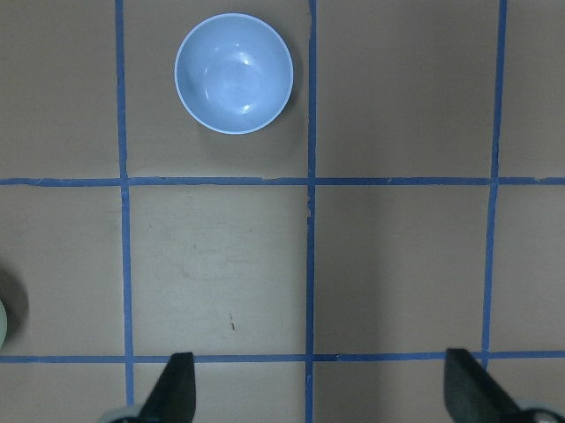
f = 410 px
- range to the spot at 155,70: 0.518m.
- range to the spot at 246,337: 0.551m.
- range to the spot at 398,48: 0.523m.
